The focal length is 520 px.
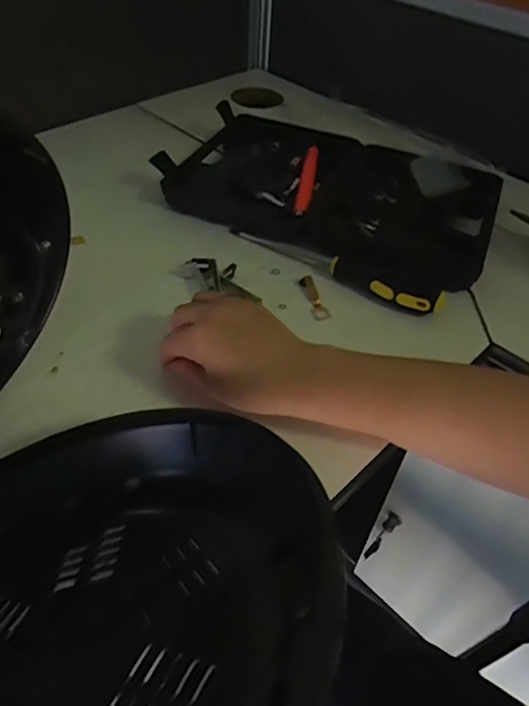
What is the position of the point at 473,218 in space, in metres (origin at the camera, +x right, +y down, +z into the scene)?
(0.226, -0.145, 0.566)

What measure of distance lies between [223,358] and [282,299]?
0.501ft

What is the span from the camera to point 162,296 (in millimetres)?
473

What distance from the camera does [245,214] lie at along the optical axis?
0.558m

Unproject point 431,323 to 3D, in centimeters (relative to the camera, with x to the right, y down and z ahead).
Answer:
(14.8, -2.6, 46.2)

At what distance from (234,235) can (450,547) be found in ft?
1.706

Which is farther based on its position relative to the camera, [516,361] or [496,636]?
[496,636]

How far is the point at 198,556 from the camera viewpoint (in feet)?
0.781

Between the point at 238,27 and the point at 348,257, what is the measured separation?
22.51 inches

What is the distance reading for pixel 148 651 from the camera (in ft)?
0.691

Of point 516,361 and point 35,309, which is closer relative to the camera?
point 35,309

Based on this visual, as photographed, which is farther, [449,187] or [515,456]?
[449,187]

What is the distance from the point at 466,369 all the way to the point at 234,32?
760 mm

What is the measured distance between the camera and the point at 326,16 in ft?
2.400

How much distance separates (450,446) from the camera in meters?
0.339

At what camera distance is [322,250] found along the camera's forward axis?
1.698 feet

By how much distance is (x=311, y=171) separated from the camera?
596mm

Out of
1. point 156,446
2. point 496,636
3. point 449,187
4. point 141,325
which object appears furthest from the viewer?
point 449,187

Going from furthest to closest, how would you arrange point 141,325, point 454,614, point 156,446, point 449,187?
point 454,614, point 449,187, point 141,325, point 156,446

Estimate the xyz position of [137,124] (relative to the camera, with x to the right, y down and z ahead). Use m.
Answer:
(-0.165, -0.299, 0.683)

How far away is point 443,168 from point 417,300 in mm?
229

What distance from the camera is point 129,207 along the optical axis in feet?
1.874

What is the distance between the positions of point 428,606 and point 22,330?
2.256 ft
